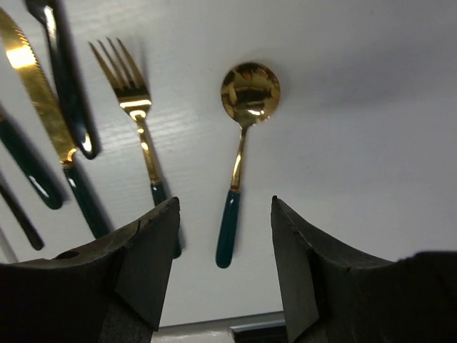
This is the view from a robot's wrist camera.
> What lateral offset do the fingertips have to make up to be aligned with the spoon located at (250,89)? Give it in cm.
1.5 centimeters right
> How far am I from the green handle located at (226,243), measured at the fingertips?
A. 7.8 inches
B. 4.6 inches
B
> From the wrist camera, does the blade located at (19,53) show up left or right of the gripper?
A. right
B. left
B
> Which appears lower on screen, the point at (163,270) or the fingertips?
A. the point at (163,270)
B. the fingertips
A
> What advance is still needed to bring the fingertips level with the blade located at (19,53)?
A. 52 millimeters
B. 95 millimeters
B
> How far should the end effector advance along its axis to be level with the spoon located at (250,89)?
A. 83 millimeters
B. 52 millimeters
A
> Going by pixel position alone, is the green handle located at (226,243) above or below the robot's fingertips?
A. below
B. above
A
